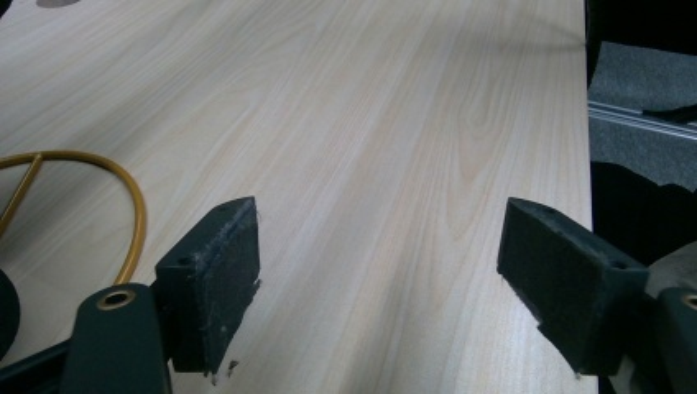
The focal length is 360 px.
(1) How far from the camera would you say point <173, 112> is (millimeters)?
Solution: 258 mm
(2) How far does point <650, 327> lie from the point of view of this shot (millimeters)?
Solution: 63 mm
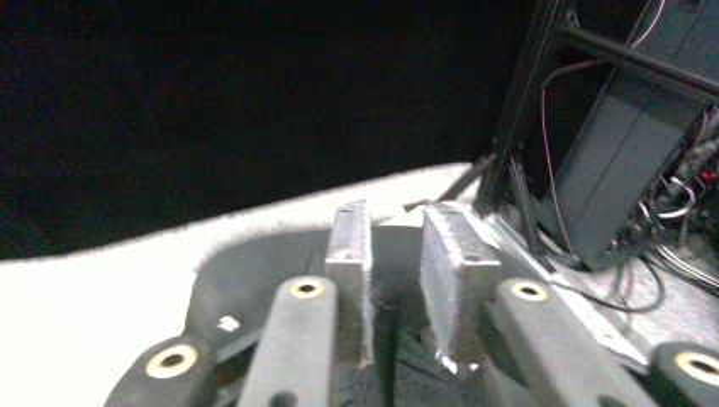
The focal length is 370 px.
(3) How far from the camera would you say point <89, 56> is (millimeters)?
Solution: 614 mm
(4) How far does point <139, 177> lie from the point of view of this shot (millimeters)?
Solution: 768 mm
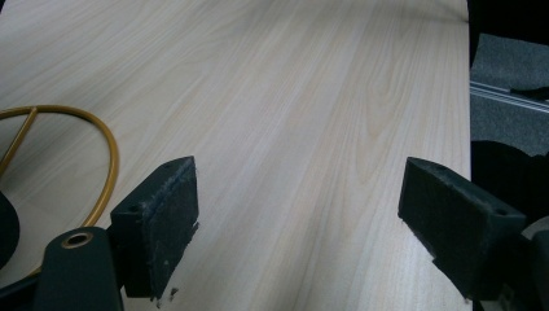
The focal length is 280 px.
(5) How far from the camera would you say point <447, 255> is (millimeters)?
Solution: 75 mm
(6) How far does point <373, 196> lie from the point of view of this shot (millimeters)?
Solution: 183 mm
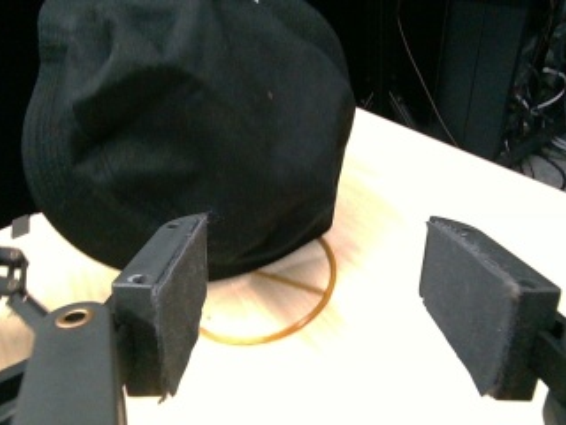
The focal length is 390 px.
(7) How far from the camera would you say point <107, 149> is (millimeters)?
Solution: 205 mm
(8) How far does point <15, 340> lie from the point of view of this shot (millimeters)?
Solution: 364 mm
